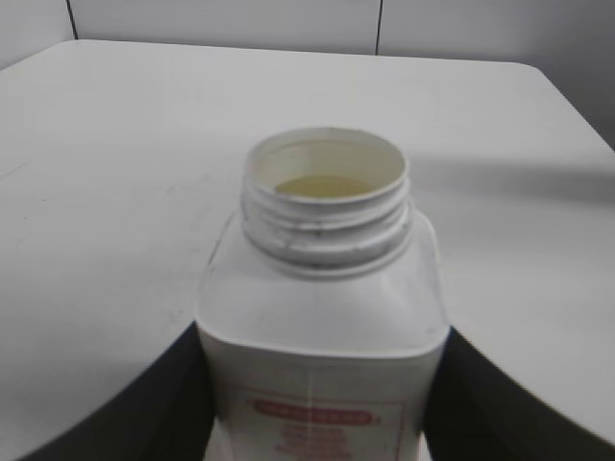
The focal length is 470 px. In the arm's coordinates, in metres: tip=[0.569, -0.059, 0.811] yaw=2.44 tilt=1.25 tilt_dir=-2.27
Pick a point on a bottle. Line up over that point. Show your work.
Bottle: at (323, 322)
Going straight down, the gripper lands at: (318, 354)
Gap right in the picture: about 0.001 m
Gap up in the picture: about -0.010 m, after correcting for the viewing angle (in raw pixels, the point is above the landing spot)
Picture right, in the arm's axes = (cos(yaw), sin(yaw)) = (cos(2.44), sin(2.44)) = (-0.764, 0.645)
Picture up, in the arm's axes = (-sin(yaw), cos(yaw)) = (-0.645, -0.764)
Move = gap right * picture right + gap up * picture up = 0.001 * (-0.764, 0.645) + (-0.010) * (-0.645, -0.764) = (0.006, 0.008) m
Target = tip + move = (0.569, -0.059) + (0.006, 0.008) = (0.575, -0.051) m
Distance to move = sqrt(0.006^2 + 0.008^2) = 0.010 m
Lined up before the move (within 0.02 m)? 0.010 < 0.02, so yes
